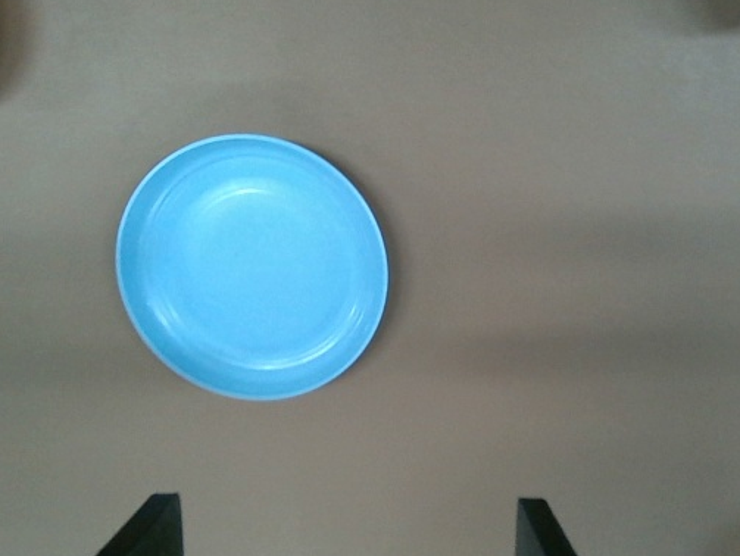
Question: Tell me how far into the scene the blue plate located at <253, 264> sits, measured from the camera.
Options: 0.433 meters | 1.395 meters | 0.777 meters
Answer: 0.433 meters

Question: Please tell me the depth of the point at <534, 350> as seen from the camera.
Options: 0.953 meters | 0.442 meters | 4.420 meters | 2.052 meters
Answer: 0.442 meters

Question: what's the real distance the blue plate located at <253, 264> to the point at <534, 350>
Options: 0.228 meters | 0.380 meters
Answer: 0.228 meters

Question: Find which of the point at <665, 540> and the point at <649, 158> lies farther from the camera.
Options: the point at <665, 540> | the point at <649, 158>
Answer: the point at <665, 540>

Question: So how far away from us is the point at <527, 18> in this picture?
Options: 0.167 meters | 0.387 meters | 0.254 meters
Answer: 0.387 meters

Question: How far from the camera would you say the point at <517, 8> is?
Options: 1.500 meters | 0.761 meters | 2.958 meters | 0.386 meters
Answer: 0.386 meters

